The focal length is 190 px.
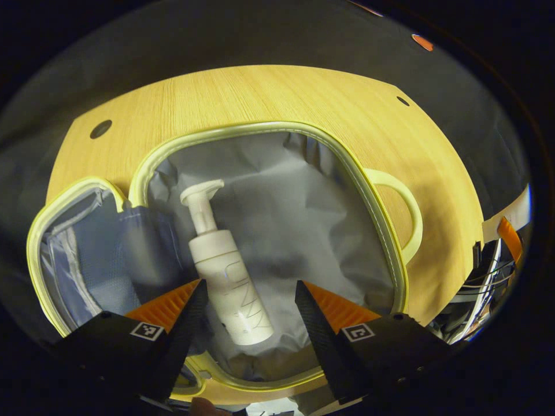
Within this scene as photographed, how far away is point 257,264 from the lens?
21.5 centimetres

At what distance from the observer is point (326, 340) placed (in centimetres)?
7.9

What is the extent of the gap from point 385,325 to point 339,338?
0.029 meters

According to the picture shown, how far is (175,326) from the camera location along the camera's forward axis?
7.5 centimetres

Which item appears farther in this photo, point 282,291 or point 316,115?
point 316,115

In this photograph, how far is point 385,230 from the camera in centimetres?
17.9

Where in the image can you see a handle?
(417, 216)

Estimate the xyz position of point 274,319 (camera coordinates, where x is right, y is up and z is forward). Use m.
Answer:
(0.001, -0.160, 0.196)

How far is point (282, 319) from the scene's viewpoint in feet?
0.648

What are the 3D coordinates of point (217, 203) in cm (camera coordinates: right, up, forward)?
(-7.5, 0.6, 22.4)

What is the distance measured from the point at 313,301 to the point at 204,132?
0.694ft

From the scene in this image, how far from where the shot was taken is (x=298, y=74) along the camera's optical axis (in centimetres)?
37.1

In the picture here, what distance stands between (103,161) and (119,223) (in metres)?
0.200

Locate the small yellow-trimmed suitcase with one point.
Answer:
(281,127)

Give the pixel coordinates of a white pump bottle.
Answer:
[228,280]

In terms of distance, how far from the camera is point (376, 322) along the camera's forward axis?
3.02 inches

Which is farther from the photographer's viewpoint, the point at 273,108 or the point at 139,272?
the point at 273,108

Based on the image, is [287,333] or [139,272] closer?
[139,272]

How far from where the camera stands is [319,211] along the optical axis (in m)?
0.236

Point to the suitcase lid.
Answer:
[73,254]

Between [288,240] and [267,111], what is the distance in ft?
0.888
